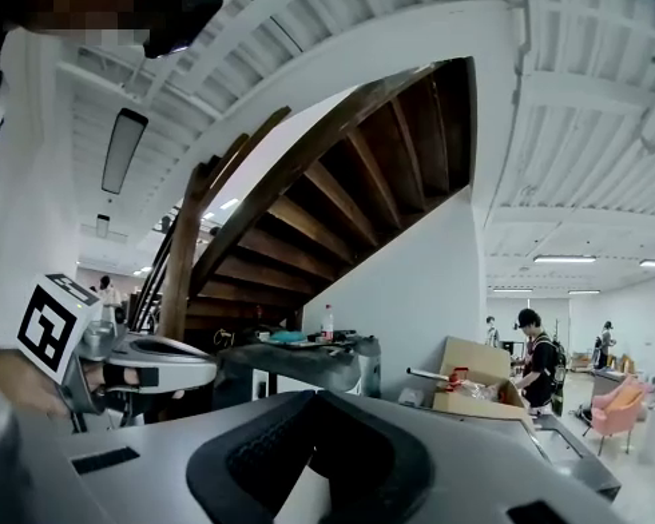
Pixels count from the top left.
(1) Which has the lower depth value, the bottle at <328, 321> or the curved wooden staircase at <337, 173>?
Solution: the bottle
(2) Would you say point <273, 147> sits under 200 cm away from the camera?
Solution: yes
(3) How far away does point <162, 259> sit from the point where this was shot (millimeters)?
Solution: about 1509 mm
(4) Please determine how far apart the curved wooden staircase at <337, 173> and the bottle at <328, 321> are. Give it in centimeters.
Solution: about 87.8 cm
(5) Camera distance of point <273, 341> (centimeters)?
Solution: about 94.9 cm
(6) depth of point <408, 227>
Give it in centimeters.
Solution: about 184.9 cm
